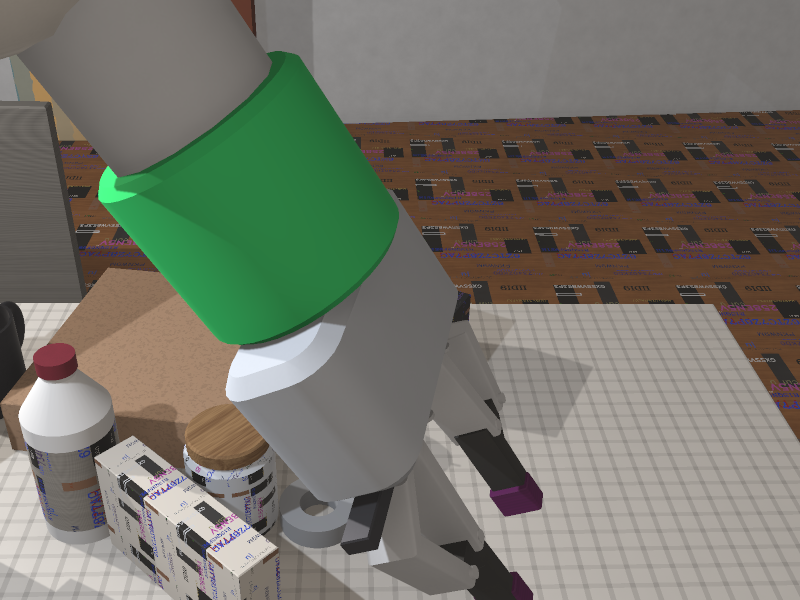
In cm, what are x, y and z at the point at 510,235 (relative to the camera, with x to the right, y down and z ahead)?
(31.6, -18.5, 255.3)

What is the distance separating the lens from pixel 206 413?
0.719 metres

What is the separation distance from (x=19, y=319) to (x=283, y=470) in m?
0.328

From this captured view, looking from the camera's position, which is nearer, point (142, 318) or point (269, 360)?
point (269, 360)

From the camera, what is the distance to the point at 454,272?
2368mm

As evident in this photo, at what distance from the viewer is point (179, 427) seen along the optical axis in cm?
77.9

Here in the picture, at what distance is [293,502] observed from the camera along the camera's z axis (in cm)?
74.9

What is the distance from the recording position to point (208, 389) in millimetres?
814

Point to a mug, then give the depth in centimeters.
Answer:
(10, 347), 83.8 centimeters

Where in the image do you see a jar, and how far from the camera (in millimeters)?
(233, 465), 682 millimeters

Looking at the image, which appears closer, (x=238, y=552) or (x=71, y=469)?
(x=238, y=552)

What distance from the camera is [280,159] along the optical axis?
239 mm

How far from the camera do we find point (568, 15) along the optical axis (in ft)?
10.346

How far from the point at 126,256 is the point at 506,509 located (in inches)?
85.39

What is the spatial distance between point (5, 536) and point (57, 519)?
0.183 feet

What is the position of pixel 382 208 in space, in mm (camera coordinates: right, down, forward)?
(-5, -27, 267)

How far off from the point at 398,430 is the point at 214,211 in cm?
8.4

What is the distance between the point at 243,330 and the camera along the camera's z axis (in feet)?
0.855

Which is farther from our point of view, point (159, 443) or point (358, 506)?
point (159, 443)
